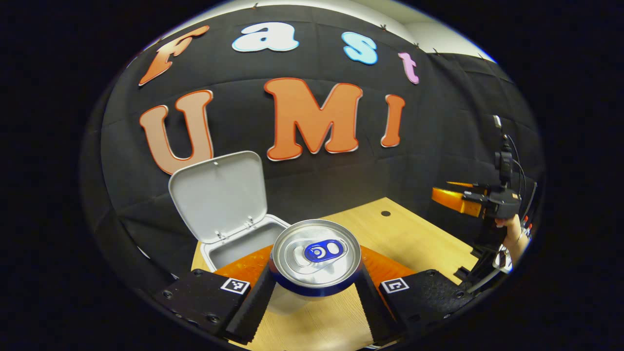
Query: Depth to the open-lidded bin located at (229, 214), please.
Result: 336 mm.
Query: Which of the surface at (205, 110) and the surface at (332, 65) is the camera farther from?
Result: The surface at (332, 65).
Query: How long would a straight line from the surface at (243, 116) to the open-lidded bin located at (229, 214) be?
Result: 338 mm.
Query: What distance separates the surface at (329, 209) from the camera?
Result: 814 mm.
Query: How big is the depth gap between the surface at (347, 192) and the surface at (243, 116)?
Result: 364 mm.
